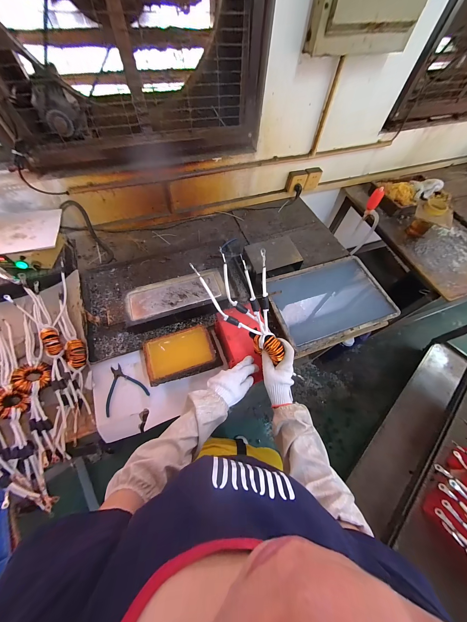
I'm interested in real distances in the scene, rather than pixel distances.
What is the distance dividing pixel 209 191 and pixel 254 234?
283mm

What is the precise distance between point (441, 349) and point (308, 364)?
0.913 m

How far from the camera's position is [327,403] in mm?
1377

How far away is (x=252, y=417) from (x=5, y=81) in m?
1.707

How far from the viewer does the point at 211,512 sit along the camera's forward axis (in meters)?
0.228

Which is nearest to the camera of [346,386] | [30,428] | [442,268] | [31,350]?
[30,428]

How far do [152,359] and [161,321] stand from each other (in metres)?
0.141

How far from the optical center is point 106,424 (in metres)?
0.600

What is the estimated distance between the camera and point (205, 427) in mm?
432

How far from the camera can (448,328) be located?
1621 mm

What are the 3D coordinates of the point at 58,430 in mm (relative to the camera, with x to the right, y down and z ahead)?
(-491, 336, 587)

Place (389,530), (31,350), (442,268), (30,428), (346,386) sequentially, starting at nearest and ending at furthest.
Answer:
(30,428) → (31,350) → (389,530) → (442,268) → (346,386)

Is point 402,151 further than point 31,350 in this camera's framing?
Yes

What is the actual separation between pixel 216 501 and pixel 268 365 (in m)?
0.306

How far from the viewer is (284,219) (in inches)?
43.33

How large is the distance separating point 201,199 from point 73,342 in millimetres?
791

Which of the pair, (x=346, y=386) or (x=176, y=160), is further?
(x=346, y=386)

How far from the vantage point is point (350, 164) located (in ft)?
3.696

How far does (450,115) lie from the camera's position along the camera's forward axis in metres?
1.136

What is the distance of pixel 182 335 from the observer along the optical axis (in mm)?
676

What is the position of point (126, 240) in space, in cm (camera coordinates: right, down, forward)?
(-48.1, -31.5, 93.9)

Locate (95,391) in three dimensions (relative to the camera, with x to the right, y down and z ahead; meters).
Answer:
(-0.421, 0.246, 0.637)
